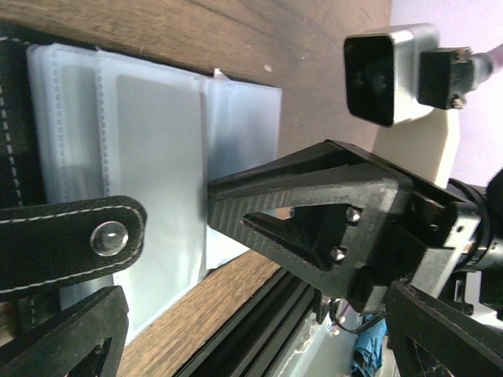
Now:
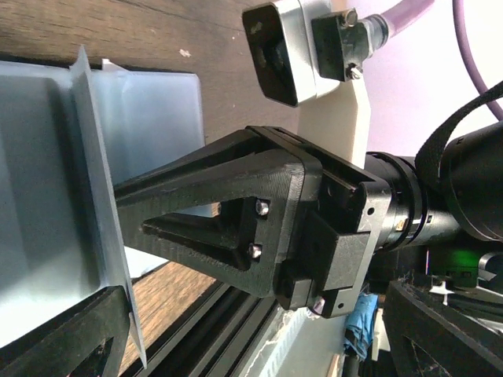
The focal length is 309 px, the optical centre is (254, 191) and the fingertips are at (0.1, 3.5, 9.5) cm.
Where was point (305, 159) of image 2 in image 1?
[397, 175]
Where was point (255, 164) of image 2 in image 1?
[353, 175]
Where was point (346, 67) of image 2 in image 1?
[450, 97]
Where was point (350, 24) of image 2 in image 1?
[463, 61]
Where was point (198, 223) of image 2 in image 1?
[276, 223]
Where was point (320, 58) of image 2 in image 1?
[422, 86]
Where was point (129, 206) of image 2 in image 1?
[237, 198]
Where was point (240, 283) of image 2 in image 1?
[319, 282]
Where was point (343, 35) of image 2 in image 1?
[455, 70]
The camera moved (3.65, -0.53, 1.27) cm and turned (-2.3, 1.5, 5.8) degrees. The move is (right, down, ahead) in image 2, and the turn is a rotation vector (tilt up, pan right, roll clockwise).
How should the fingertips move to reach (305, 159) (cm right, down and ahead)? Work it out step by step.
Match in image 1: (397, 175)
Lens distortion: small
Without the rotation = (397, 175) rotated by (2.3, -1.5, -5.8) degrees = (385, 149)
Shift in x = 385 - 305 = 80 px
Pixels from centre = 385 - 254 = 131 px
Depth = (focal length * move right - pixels from centre * move ahead) / shift = (309 * 3.65 - 131 * 1.27) / 80 = (1127.85 - 166.37) / 80 = 961.48 / 80 = 12.0 cm
Right of the camera = (x - centre x) * depth / focal length = (305 - 254) * 12.0 / 309 = 2.0 cm
Down from the camera = (y - centre y) * depth / focal length = (159 - 191) * 12.0 / 309 = -1.2 cm
Offset = (right, down, depth) - fingertips = (2.0, -1.2, 12.0) - (0.1, 3.5, 9.5) = (1.9, -4.7, 2.5) cm
Would the fingertips close on that exact spot? no
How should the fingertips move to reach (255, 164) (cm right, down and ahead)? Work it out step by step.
Match in image 1: (353, 175)
Lens distortion: small
Without the rotation = (353, 175) rotated by (2.3, -1.5, -5.8) degrees = (342, 153)
Shift in x = 342 - 255 = 87 px
Pixels from centre = 342 - 254 = 88 px
Depth = (focal length * move right - pixels from centre * move ahead) / shift = (309 * 3.65 - 88 * 1.27) / 87 = (1127.85 - 111.76) / 87 = 1016.09 / 87 = 11.7 cm
Right of the camera = (x - centre x) * depth / focal length = (255 - 254) * 11.7 / 309 = 0.0 cm
Down from the camera = (y - centre y) * depth / focal length = (164 - 191) * 11.7 / 309 = -1.0 cm
Offset = (right, down, depth) - fingertips = (0.0, -1.0, 11.7) - (0.1, 3.5, 9.5) = (-0.1, -4.5, 2.2) cm
Would the fingertips close on that exact spot? no
